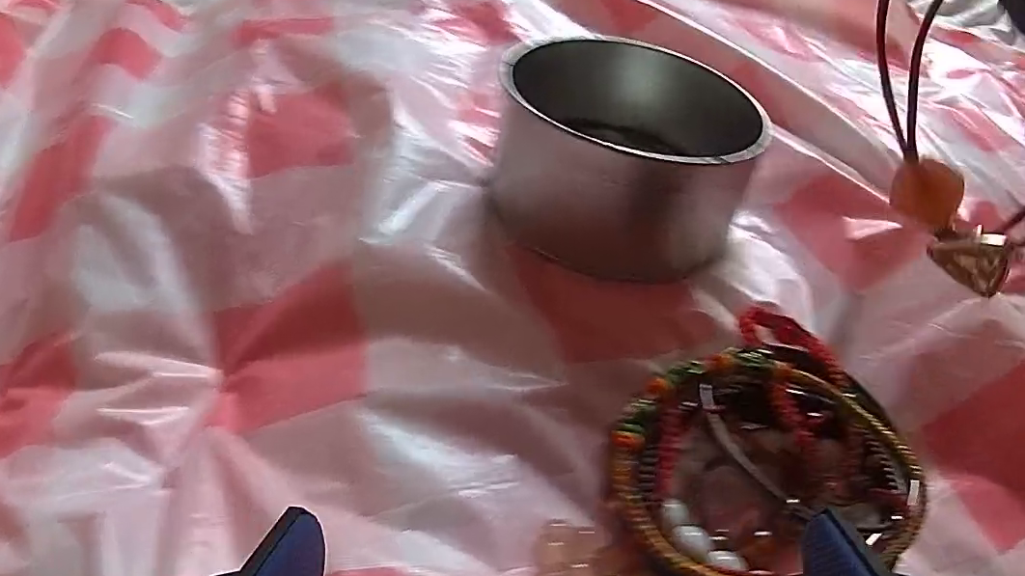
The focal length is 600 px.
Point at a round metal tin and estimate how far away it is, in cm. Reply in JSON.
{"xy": [629, 156], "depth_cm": 16.6}
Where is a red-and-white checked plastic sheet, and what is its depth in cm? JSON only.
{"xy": [179, 260], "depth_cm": 18.1}
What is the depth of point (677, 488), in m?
0.149
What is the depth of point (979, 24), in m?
0.580
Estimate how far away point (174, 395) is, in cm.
16.1
